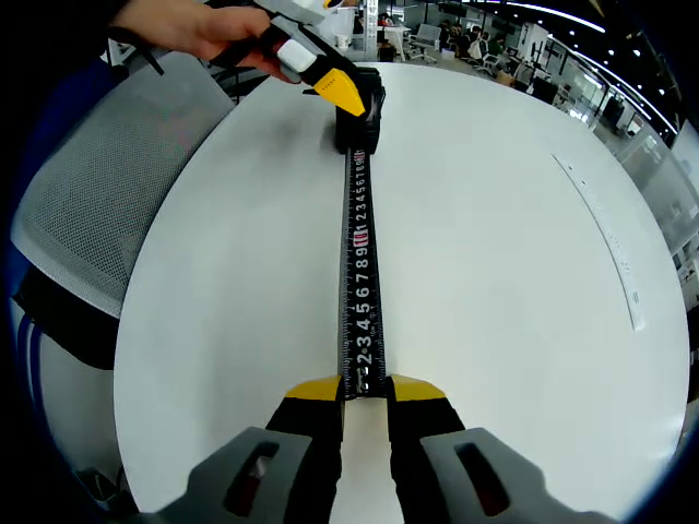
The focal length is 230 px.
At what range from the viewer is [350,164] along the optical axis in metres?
0.196

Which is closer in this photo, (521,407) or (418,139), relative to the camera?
(521,407)

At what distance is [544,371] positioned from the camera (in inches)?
4.77

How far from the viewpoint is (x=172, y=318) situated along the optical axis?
144 millimetres

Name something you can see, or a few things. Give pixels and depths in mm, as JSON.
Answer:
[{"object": "case", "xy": [359, 121], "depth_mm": 186}, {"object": "numbered blade", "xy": [360, 274], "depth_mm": 137}]

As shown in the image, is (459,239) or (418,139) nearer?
(459,239)

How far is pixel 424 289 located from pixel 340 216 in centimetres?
8.7

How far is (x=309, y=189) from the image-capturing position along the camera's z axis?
199 mm

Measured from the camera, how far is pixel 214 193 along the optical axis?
205 mm

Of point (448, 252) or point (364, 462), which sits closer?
point (364, 462)

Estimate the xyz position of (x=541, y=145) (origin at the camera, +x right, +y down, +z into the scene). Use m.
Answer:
(0.315, -0.211, 0.266)

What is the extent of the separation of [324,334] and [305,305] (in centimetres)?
2.4

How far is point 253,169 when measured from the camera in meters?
0.219

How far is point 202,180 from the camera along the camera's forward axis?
21.8 centimetres

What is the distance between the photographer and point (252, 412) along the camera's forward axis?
117mm

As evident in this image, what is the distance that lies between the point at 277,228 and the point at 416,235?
4.37 inches

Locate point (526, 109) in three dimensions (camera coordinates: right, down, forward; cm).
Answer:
(41.4, -38.9, 35.6)

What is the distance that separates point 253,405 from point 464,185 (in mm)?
256
